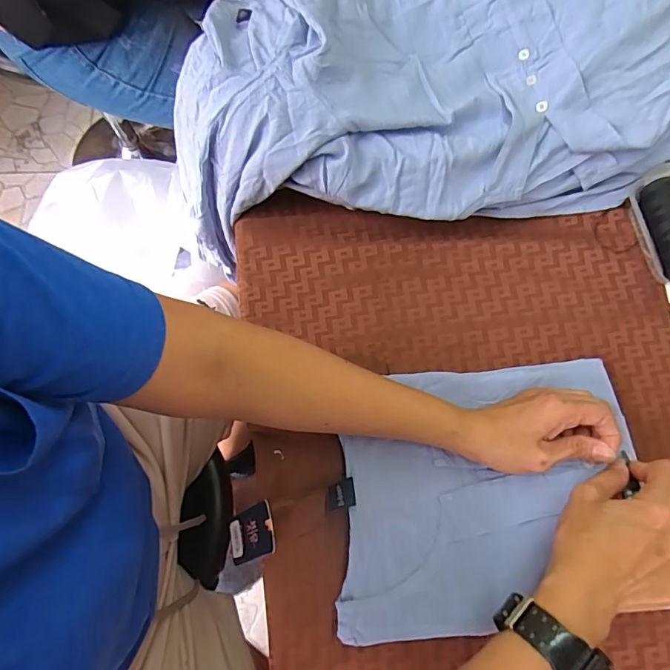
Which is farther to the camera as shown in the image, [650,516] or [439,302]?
[439,302]

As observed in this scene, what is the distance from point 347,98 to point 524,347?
0.302 metres

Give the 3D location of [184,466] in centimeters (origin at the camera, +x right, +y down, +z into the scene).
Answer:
(-18.5, 16.2, 57.3)

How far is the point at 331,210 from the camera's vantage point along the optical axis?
519 millimetres

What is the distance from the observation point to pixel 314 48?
0.441 meters

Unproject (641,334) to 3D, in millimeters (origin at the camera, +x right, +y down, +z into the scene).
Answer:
(314, 0, 477)

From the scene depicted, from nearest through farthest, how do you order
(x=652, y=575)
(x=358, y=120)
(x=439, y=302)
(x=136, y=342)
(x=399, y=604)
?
(x=136, y=342) → (x=652, y=575) → (x=399, y=604) → (x=358, y=120) → (x=439, y=302)

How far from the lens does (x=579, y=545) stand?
0.331m

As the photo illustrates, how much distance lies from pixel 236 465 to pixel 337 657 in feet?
2.075

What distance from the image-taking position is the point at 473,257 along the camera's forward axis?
504 mm

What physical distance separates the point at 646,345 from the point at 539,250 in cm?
14.3

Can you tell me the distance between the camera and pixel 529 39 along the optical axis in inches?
18.76

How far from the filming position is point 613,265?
0.500 meters

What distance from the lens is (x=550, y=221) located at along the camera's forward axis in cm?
51.2

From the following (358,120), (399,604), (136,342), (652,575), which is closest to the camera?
(136,342)

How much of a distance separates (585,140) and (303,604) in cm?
51.1

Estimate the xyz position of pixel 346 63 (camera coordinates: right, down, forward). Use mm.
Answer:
(11, -265, 455)

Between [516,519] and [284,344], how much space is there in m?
0.250

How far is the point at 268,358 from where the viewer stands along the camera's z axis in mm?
348

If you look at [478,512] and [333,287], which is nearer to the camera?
[478,512]

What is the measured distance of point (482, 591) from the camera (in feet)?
1.228

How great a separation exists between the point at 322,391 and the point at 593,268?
0.338m

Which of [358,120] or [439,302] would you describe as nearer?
[358,120]
